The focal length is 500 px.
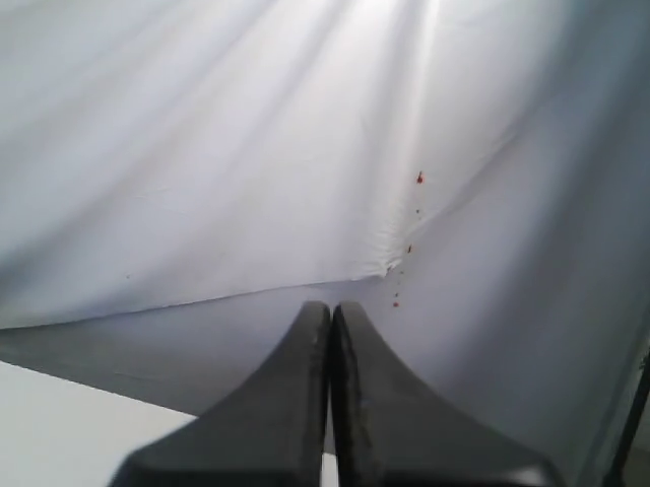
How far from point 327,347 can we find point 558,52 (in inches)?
35.23

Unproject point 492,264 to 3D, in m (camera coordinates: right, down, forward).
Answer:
(0.318, 0.077, 0.953)

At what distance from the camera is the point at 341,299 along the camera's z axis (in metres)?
0.99

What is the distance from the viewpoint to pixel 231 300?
1.00 meters

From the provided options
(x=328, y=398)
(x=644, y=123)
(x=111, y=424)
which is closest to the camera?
(x=328, y=398)

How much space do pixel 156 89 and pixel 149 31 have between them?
9.7 centimetres

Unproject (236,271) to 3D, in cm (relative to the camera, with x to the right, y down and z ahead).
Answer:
(-17.3, 9.4, 98.4)

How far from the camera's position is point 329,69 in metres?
0.87

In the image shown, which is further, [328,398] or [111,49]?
[111,49]

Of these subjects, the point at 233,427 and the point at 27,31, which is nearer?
the point at 233,427

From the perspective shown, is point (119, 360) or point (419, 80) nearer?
point (419, 80)

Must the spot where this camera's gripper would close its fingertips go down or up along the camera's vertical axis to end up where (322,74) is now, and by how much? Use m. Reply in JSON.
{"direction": "up", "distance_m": 0.294}

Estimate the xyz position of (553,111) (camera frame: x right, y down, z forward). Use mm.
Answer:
(394, -194, 870)

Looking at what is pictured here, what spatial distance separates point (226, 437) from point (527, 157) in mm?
928

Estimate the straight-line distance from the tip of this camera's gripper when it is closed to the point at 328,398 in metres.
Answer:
0.01

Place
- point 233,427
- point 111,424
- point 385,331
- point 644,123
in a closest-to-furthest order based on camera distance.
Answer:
point 233,427 < point 111,424 < point 644,123 < point 385,331

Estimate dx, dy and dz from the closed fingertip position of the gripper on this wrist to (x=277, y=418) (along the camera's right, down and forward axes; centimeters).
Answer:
(-0.8, -0.8, -5.3)

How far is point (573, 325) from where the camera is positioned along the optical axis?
954mm

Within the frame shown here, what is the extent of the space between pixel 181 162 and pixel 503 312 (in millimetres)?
675

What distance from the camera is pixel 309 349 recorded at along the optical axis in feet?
0.30

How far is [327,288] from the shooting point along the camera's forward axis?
3.219 ft

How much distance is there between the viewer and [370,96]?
877mm

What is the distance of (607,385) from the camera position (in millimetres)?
965

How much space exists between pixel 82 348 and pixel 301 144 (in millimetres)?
633

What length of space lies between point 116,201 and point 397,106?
55.9 centimetres

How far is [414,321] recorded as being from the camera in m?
0.98

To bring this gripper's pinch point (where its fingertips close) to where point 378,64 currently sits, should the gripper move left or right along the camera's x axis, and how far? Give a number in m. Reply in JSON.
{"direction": "right", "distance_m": 0.091}
